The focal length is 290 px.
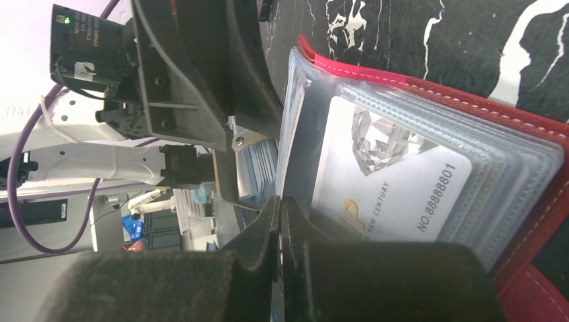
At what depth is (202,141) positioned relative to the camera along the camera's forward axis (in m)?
0.19

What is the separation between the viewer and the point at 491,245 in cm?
7.8

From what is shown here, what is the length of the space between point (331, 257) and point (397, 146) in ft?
0.20

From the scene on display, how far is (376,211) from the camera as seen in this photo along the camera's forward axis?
3.79 inches

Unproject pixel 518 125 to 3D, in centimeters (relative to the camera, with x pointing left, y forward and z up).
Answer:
(-6.7, 8.3, 1.1)

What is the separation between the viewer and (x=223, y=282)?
1.25 inches

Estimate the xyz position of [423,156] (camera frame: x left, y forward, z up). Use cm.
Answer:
(-3.8, 8.1, 0.2)

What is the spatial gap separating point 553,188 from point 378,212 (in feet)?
0.15

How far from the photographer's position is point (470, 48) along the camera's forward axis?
102 mm

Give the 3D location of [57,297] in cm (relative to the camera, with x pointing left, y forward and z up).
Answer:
(2.4, 3.0, -1.4)

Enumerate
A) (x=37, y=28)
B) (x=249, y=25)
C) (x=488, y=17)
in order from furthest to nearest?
(x=37, y=28)
(x=249, y=25)
(x=488, y=17)

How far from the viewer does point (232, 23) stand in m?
0.21

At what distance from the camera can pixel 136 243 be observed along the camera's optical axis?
268.1 centimetres

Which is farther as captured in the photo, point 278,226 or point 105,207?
point 105,207

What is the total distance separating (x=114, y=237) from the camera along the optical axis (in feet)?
3.77

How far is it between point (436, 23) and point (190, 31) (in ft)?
0.48

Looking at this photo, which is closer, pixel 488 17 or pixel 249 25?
pixel 488 17

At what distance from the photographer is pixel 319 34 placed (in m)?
0.21

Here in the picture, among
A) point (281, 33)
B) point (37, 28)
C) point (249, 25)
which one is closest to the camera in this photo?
point (249, 25)

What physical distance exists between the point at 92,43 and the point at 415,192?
0.27 metres

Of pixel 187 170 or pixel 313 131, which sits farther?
pixel 187 170

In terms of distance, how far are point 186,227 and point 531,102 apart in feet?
4.01

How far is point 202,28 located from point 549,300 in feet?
0.71
